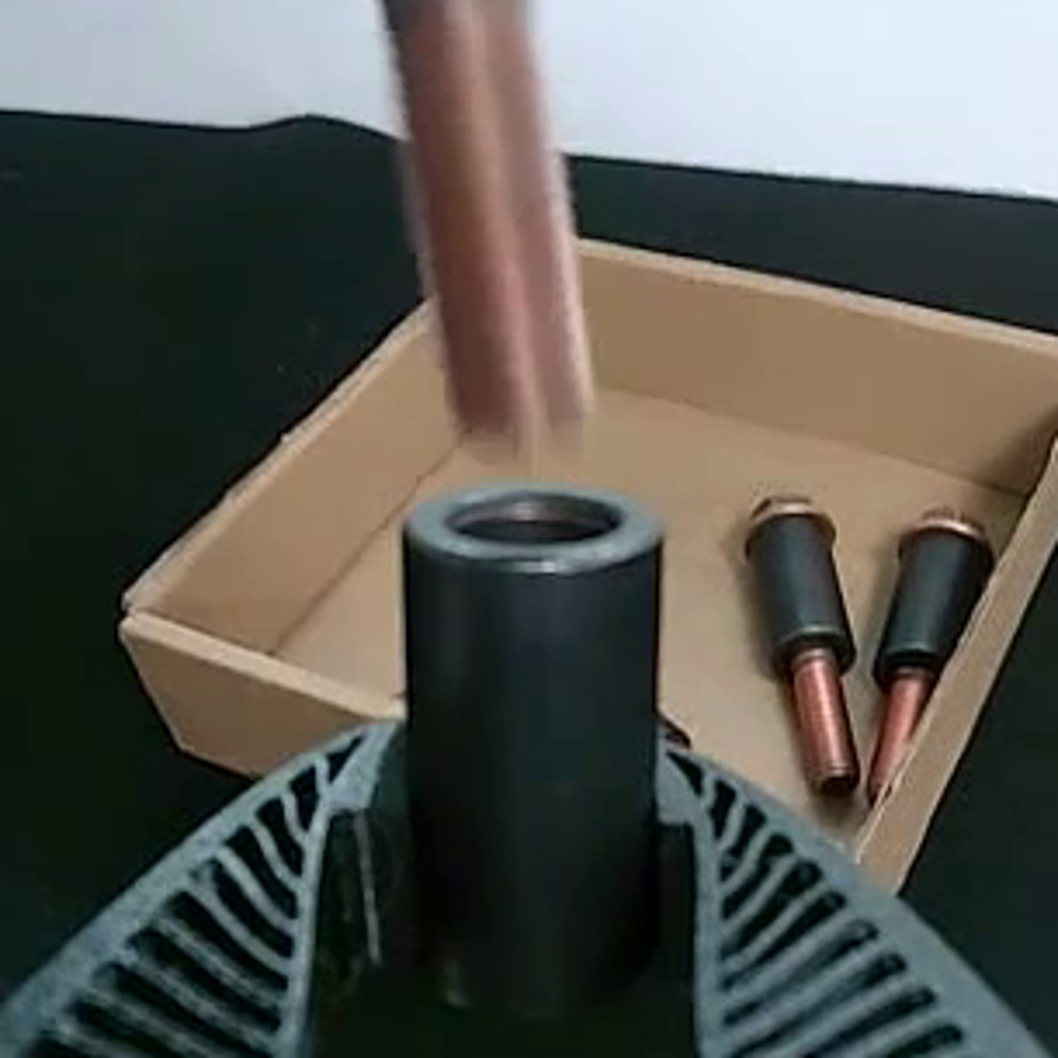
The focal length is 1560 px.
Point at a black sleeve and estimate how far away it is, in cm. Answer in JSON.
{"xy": [532, 619], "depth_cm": 11.1}
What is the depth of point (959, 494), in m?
0.38
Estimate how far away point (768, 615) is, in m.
0.34
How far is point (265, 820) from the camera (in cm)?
11.7
